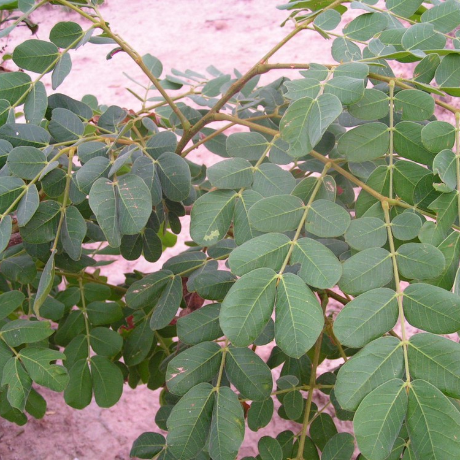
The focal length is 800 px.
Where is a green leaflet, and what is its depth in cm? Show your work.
Position in the image: (296, 316)
Endpoints: (293, 274), (299, 357)
Size in the image = √((299 - 293)² + (357 - 274)²) = 83 px
Real size ≈ 4.3 cm
Depth = focal length × real size / size in the image = 800 × 4.3 / 83 = 41.4 cm
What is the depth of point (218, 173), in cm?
49.6
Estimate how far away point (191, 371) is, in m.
0.481
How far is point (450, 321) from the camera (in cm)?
40.5
